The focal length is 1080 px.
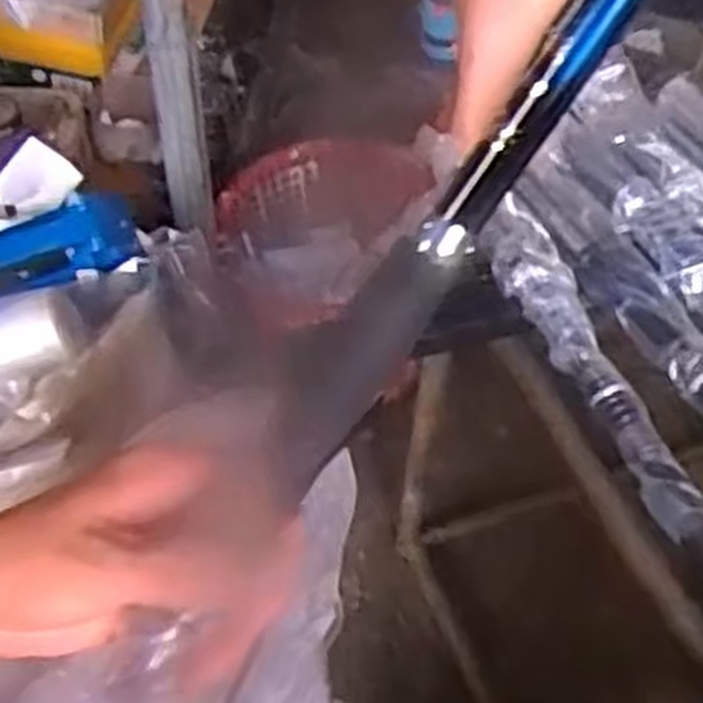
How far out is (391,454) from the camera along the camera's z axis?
4.337 feet

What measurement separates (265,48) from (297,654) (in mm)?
1312

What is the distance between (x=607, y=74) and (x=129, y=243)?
1.419ft

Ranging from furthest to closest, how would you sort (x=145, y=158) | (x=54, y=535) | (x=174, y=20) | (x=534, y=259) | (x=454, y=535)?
(x=145, y=158) > (x=454, y=535) > (x=174, y=20) > (x=534, y=259) > (x=54, y=535)

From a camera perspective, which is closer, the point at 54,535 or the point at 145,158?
the point at 54,535

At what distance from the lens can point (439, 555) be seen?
4.102ft

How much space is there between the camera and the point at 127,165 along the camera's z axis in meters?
1.39

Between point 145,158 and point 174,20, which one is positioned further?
point 145,158

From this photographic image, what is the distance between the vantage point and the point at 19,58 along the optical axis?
4.748 ft

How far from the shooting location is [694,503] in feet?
2.23

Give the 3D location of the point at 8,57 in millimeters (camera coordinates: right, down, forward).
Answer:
(-476, -409, 1447)

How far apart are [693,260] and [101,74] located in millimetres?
936

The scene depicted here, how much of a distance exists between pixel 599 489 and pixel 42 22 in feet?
3.20

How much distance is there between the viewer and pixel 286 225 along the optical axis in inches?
53.55

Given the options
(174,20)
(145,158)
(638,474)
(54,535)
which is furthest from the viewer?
(145,158)

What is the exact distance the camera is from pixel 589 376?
29.40 inches

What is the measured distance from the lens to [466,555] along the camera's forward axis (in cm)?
124.9

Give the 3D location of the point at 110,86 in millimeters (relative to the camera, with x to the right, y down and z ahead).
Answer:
(-334, -369, 1462)

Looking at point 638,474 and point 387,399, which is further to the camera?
point 387,399

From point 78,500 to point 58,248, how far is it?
0.57 metres

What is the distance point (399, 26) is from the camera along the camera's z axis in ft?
5.59

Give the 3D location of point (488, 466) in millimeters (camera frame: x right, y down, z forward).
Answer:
(164, 139, 1333)

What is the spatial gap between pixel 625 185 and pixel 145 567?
60.3 cm
